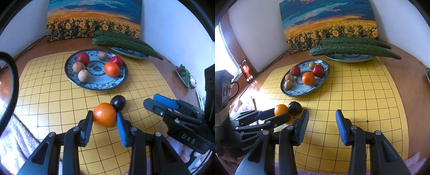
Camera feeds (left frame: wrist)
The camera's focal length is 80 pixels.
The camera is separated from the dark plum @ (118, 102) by 12.4 centimetres.
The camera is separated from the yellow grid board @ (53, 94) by 13.6 centimetres.
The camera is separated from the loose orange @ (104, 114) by 10.5 centimetres.
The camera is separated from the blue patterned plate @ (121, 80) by 16.9 centimetres.
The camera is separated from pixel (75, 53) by 19.2 centimetres.
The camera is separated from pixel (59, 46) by 24.4 centimetres.
